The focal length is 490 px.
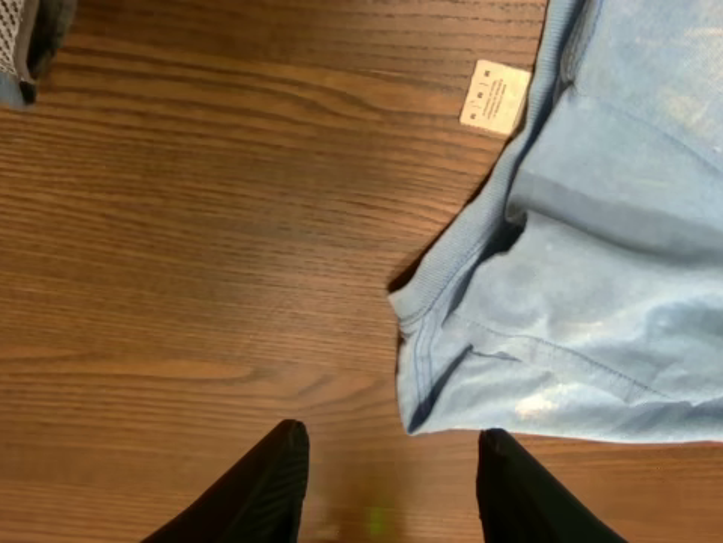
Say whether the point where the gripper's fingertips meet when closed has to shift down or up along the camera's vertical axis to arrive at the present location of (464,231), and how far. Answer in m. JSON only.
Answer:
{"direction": "up", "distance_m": 0.053}

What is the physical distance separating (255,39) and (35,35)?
80mm

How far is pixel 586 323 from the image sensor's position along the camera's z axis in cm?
25.4

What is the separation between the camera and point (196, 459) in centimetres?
32.3

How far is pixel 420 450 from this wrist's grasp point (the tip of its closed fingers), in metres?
0.234

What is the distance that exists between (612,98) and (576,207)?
0.162ft

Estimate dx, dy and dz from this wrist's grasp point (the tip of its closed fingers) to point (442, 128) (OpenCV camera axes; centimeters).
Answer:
(2.8, -9.5, 11.2)

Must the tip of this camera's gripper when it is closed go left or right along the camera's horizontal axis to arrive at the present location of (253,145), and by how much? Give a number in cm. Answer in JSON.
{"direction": "left", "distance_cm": 5.2}

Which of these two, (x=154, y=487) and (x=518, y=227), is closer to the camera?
(x=518, y=227)

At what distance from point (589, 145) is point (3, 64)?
205mm

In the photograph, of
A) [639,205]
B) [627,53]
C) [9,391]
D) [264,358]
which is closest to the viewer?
[627,53]

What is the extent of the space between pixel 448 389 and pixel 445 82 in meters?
0.169

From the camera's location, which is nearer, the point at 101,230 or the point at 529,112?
the point at 529,112

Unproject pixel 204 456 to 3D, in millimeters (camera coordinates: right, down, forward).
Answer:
(-100, 119, 321)

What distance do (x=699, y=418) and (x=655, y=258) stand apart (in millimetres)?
130

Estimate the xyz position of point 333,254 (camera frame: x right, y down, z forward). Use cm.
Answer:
(-1.3, -0.8, 24.0)

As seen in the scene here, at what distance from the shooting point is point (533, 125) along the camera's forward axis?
0.668 ft

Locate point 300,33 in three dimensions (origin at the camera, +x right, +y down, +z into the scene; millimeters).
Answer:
(-23, -92, 191)

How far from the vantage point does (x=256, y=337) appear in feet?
0.881

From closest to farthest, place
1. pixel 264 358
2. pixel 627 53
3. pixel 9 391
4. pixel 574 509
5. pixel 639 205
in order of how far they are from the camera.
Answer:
pixel 574 509, pixel 627 53, pixel 639 205, pixel 264 358, pixel 9 391

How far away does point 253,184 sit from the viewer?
224mm

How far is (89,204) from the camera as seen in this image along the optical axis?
0.762ft

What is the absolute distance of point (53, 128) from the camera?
0.215 m

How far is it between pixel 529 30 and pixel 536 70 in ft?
0.050

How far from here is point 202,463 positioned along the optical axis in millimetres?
325

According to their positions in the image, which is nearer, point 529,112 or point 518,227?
point 529,112

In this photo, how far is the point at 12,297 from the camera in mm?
261
